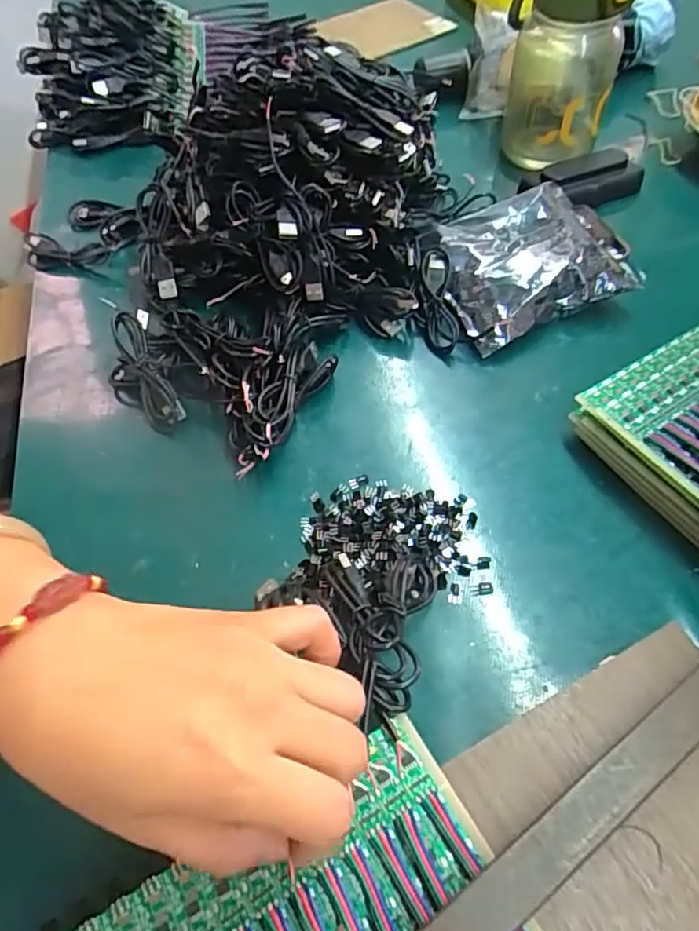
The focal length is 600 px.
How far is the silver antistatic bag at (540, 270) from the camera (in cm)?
47.4
